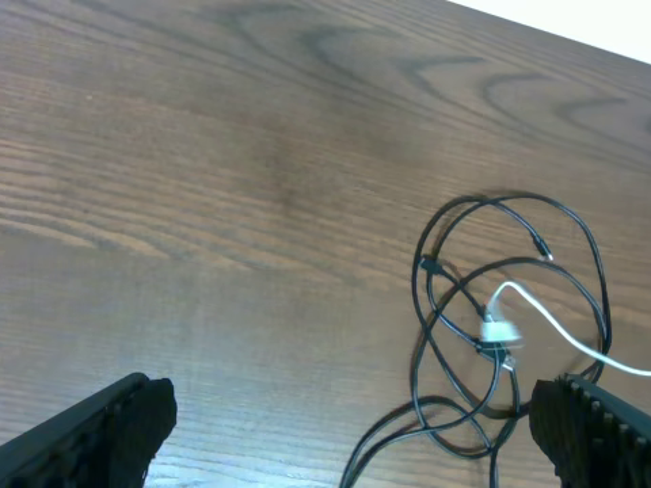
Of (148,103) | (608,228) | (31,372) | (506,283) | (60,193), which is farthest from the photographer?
(608,228)

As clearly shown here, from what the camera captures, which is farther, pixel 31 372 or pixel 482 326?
pixel 482 326

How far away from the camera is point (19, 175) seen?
0.395m

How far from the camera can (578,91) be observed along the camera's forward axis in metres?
0.523

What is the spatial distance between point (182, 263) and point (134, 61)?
200 mm

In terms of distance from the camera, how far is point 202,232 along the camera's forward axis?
413 millimetres

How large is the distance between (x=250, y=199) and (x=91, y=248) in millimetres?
142

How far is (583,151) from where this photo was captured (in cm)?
50.9

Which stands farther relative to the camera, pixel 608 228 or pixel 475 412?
pixel 608 228

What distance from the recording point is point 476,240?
1.515ft

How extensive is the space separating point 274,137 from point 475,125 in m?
0.226

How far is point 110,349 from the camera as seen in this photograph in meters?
0.383

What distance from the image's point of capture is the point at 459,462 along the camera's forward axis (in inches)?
16.43

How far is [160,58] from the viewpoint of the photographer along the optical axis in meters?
0.435

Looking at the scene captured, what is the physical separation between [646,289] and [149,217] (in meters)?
0.548

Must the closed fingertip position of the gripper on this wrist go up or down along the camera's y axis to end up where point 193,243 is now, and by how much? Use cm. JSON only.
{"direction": "up", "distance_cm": 3.4}

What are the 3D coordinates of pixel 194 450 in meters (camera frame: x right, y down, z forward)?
(-0.111, 0.176, 0.380)

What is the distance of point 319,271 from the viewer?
426mm

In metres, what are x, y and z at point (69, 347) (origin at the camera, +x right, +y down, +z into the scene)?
(-0.211, 0.086, 0.378)

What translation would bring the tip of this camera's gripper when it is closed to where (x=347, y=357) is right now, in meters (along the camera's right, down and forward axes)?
(0.016, 0.073, 0.321)

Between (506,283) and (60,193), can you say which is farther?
(506,283)

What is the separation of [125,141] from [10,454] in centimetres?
39.8

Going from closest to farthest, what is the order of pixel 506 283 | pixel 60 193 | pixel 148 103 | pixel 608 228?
pixel 60 193
pixel 148 103
pixel 506 283
pixel 608 228

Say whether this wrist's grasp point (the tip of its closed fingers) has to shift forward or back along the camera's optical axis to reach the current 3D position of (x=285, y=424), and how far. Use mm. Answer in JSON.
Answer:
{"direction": "forward", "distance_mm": 302}

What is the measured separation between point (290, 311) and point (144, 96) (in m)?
0.244

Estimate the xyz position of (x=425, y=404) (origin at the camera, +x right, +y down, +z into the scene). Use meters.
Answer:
(0.097, 0.156, 0.420)

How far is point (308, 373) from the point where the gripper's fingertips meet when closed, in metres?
0.325
